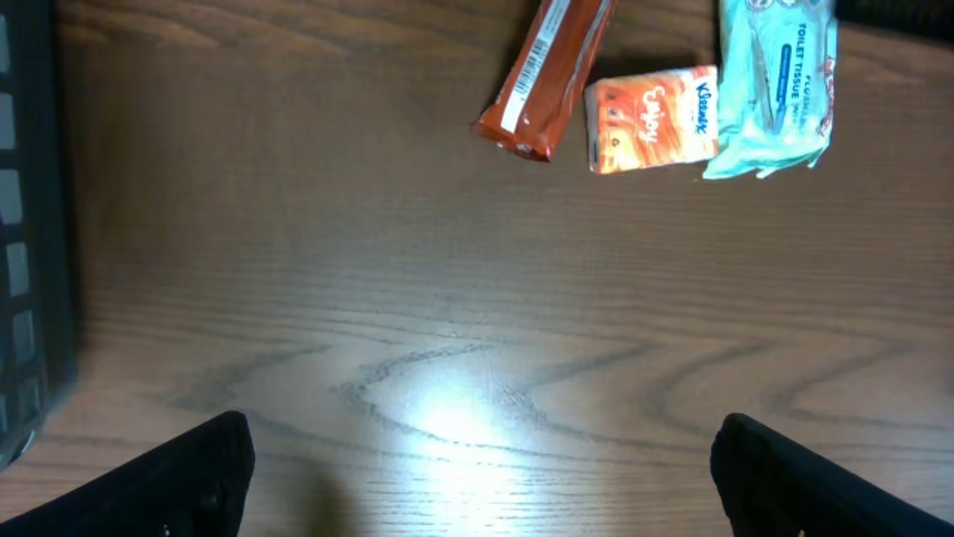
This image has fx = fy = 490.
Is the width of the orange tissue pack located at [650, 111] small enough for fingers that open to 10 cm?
Yes.
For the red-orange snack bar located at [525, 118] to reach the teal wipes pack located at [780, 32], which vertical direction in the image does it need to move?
up
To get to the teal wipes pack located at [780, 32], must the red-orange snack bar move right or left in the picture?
right
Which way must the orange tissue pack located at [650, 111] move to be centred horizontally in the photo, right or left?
left
